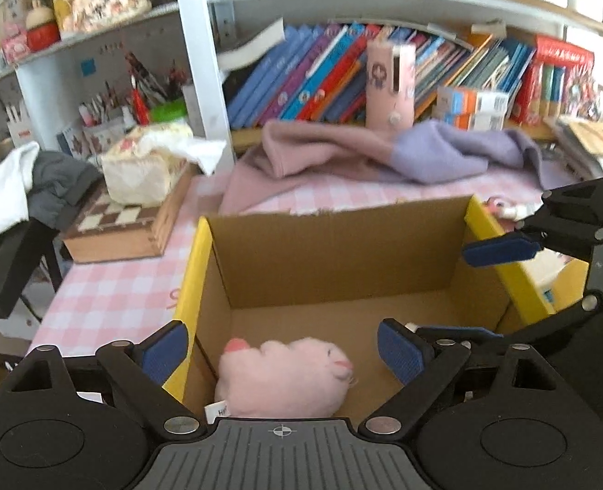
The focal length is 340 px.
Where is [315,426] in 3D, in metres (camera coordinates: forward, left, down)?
(0.061, -0.003, 0.035)

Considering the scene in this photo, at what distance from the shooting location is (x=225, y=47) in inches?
20.22

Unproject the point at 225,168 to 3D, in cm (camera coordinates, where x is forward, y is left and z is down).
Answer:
(57.6, 13.1, -13.3)

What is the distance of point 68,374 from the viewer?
0.07 m

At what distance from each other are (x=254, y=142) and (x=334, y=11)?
14.43 inches

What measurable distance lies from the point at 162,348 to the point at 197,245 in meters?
0.14

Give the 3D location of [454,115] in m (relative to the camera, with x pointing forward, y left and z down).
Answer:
(0.553, -0.282, -0.235)

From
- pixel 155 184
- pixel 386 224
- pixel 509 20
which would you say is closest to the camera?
pixel 386 224

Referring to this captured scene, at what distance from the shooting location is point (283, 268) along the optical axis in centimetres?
31.1

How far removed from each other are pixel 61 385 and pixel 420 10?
0.84m

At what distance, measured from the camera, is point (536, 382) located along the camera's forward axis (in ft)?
0.24

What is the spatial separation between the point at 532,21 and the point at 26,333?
1909 mm

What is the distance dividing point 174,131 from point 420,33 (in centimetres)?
46.5

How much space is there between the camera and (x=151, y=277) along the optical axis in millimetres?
393

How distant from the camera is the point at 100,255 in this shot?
1.344 ft

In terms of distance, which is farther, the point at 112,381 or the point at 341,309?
the point at 341,309

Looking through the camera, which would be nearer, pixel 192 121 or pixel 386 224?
pixel 386 224

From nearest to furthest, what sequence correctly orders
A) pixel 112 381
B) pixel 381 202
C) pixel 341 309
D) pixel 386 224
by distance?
pixel 112 381, pixel 386 224, pixel 341 309, pixel 381 202

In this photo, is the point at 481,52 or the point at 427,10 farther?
the point at 427,10

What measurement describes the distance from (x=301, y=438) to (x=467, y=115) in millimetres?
647

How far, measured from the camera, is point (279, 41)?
1.732 feet

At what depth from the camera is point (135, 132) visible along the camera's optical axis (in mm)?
447

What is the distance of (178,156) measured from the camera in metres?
0.39
